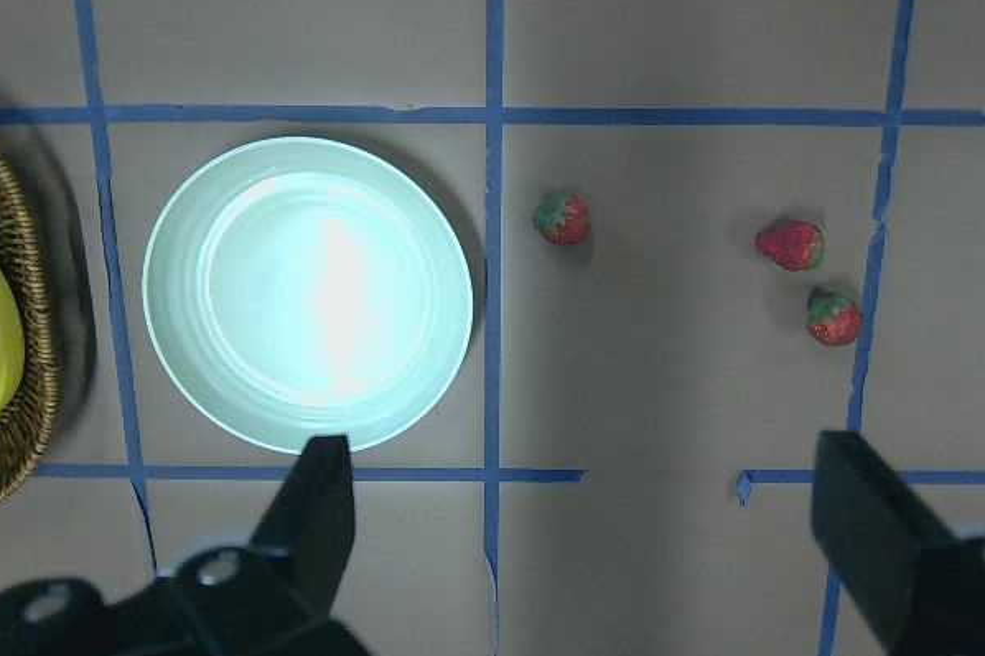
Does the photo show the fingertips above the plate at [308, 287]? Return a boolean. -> false
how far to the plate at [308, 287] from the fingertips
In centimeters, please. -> 35.0cm
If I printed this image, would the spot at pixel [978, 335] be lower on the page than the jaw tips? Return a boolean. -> false
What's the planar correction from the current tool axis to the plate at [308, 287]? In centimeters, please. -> left: 15.2cm / down: 3.9cm
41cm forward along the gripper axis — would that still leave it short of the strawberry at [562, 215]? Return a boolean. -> false
